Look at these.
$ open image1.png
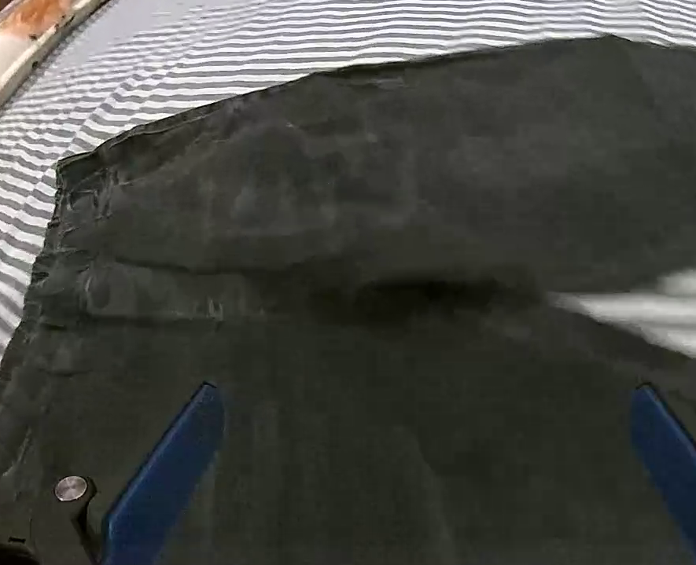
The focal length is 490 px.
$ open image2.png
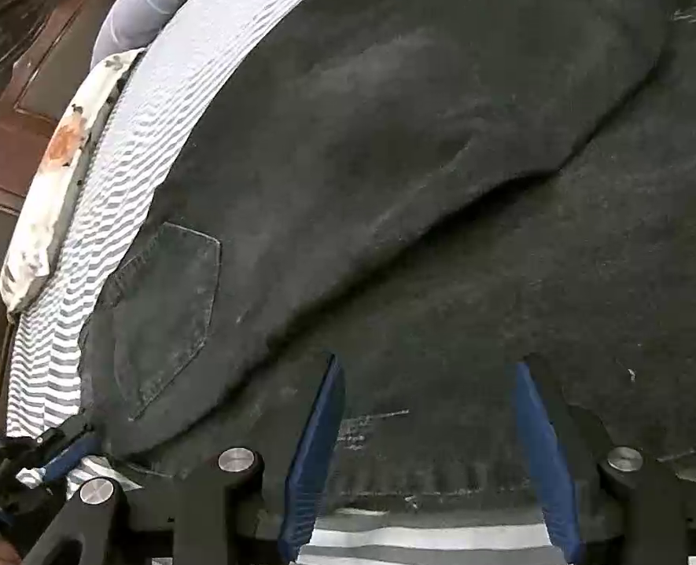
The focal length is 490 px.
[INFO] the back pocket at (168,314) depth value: 30.2 centimetres
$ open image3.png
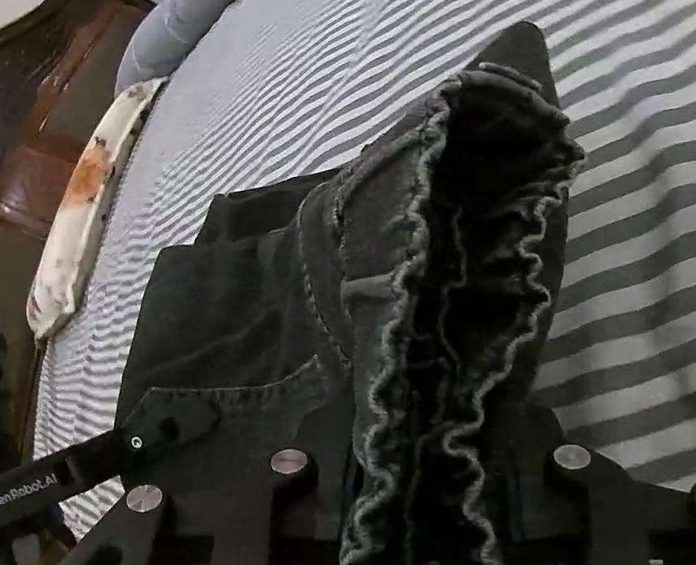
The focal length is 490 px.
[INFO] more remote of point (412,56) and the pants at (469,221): point (412,56)
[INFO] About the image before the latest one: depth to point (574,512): 6.5 centimetres
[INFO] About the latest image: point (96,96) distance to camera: 145.4 centimetres
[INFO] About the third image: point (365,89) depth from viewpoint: 32.5 centimetres
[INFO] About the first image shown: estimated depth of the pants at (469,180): 28.6 centimetres
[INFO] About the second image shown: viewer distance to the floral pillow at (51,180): 87.0 centimetres
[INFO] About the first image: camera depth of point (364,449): 21.4 centimetres
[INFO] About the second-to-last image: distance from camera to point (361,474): 17.8 centimetres
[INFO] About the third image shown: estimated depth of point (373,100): 31.1 centimetres
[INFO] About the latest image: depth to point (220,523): 7.3 centimetres
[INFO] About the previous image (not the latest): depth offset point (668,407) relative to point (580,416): 2.3 centimetres
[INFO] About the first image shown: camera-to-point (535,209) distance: 26.1 centimetres
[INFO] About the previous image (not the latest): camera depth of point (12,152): 121.2 centimetres
